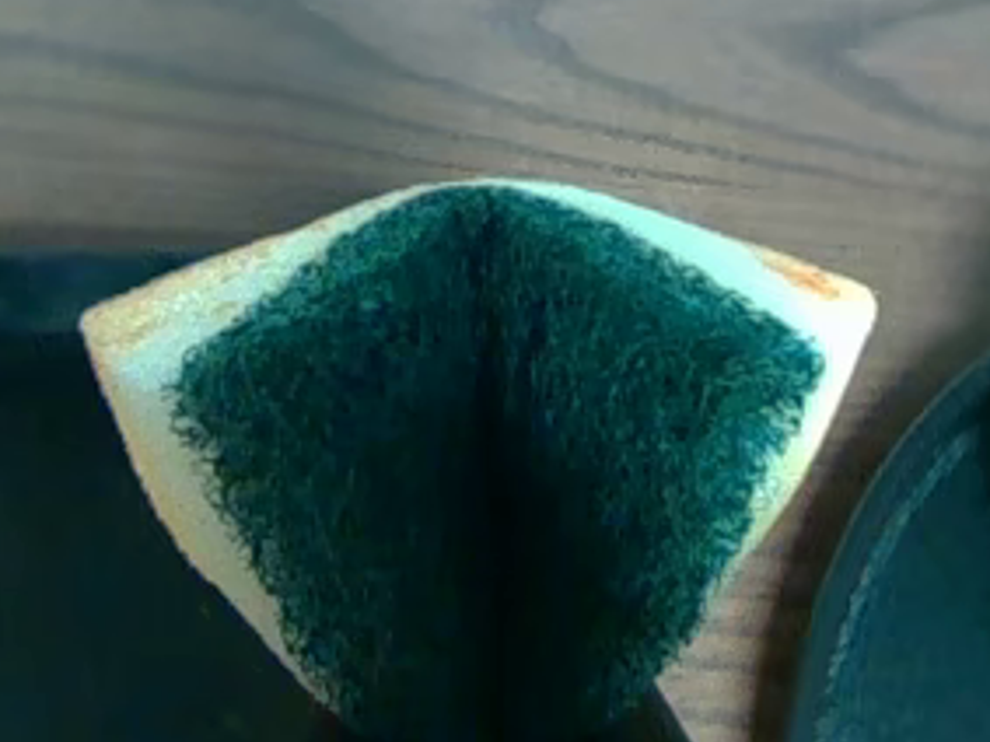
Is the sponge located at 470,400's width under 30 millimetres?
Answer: No
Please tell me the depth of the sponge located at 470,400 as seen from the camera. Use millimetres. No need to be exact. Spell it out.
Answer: Seventy-nine millimetres
